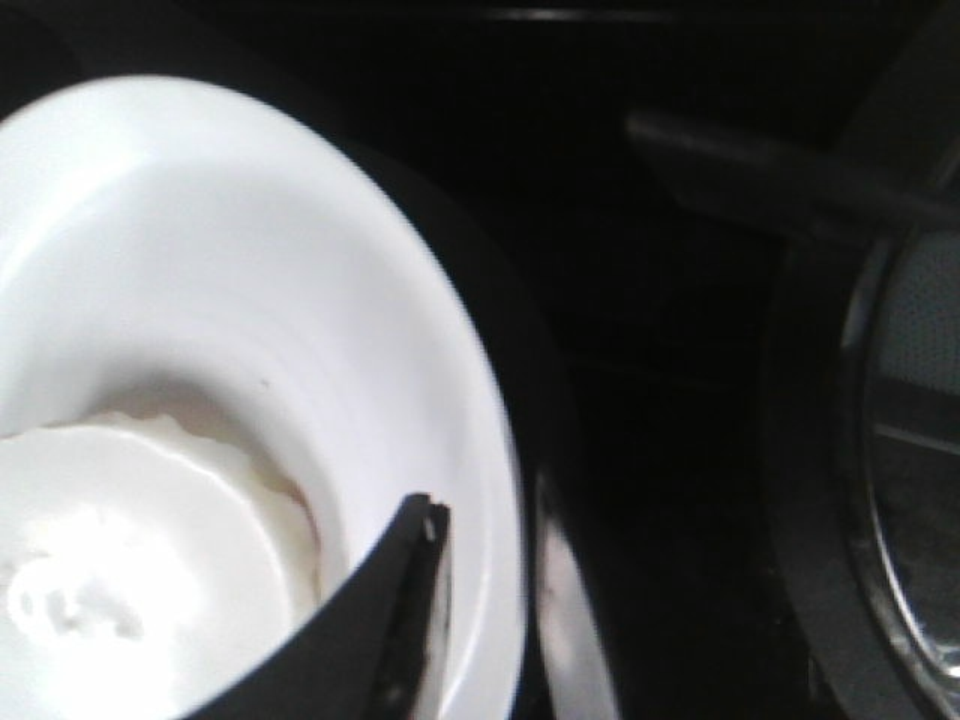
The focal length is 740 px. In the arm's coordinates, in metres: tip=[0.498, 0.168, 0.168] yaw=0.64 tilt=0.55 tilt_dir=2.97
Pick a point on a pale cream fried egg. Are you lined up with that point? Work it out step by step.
Pale cream fried egg: pixel (137, 563)
Where the gripper would land: (563, 502)
Gap right in the picture ≈ -0.102 m
Gap up in the picture ≈ -0.016 m
Picture right, in the arm's axes = (cos(yaw), sin(yaw)) = (cos(0.64), sin(0.64)) = (0.802, 0.597)
Picture up, in the arm's axes = (-sin(yaw), cos(yaw)) = (-0.597, 0.802)
Move = gap right × picture right + gap up × picture up = -0.102 × (0.802, 0.597) + (-0.016) × (-0.597, 0.802) = (-0.072, -0.074) m
Goal = tip + move = (0.498, 0.168) + (-0.072, -0.074) = (0.426, 0.094) m
Length of the move = √((-0.072)² + (-0.074)²) = 0.103 m
Lined up (within 0.02 m)? 0.103 ≥ 0.02, so no
